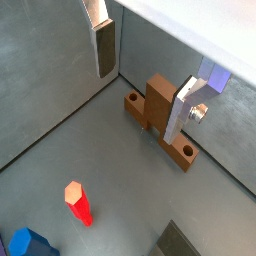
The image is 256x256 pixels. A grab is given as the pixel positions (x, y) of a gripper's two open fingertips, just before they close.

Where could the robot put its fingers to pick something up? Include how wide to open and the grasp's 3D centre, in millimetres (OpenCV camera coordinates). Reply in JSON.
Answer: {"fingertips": [[64, 218], [92, 189]], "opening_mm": 45, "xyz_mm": [-63, 77, 214]}

